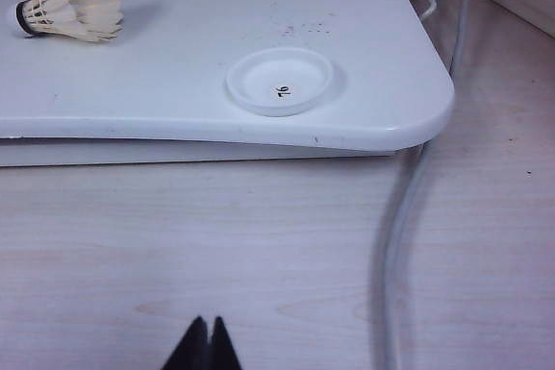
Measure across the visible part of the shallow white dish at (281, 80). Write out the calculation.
True size ≈ 7.0 cm
Edges: (225, 82), (334, 82)
Size in the image = 334 − 225 = 109 px
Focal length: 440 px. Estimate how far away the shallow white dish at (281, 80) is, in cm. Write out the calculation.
Depth = focal length × true size / size in the image = 440 × 7.0 / 109 = 28.3 cm
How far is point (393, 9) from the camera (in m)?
0.35
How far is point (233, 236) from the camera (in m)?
0.27
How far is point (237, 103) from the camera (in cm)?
27.8
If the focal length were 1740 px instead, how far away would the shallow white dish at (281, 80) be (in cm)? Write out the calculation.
Depth = focal length × true size / size in the image = 1740 × 7.0 / 109 = 111.7 cm
